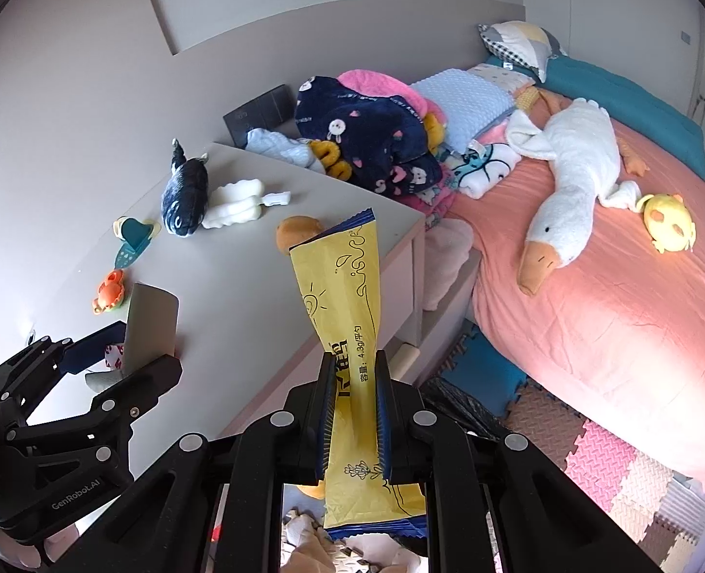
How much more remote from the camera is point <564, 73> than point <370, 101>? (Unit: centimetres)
about 43.2 cm
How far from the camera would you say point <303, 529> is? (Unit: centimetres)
about 66.9 cm
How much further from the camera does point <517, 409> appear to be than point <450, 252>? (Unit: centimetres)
about 19.3 cm
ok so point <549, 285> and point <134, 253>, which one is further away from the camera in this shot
point <549, 285>
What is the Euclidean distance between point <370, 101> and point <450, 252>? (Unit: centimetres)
about 34.5 cm
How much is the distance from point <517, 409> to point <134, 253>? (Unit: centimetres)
about 104.3 cm
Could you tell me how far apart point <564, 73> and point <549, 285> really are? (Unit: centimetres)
about 131.9 cm
